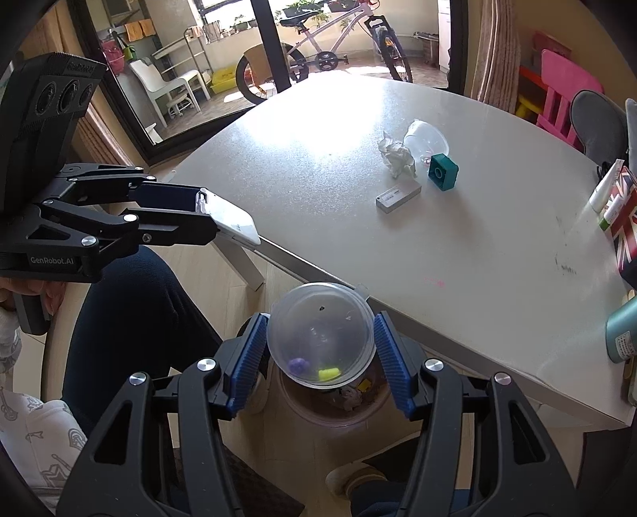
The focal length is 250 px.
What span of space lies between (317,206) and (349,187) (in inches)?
1.86

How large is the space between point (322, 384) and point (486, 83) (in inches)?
60.13

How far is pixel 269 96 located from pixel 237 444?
6.131 ft

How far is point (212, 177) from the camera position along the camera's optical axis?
35.4 cm

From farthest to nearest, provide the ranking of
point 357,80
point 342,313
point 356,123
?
point 357,80 → point 356,123 → point 342,313

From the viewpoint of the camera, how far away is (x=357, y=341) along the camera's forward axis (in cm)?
12.2

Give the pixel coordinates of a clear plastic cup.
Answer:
[319, 329]

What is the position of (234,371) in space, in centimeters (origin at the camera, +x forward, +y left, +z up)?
(7.9, 3.1, -4.1)

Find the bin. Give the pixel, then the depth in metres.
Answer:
[374,409], 0.345 metres

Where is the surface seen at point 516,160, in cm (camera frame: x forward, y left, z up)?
(26.9, -31.3, 15.5)

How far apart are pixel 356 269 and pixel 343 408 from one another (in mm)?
442

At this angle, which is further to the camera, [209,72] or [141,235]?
[209,72]

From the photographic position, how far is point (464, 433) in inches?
16.33

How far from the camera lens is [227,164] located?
36.6 cm

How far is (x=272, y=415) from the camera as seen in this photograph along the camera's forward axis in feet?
1.771

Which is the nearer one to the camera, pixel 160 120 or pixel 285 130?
pixel 285 130

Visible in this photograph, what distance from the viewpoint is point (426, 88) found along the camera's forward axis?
0.435 m

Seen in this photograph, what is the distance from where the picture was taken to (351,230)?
247 mm

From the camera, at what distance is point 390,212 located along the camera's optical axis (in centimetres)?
25.1
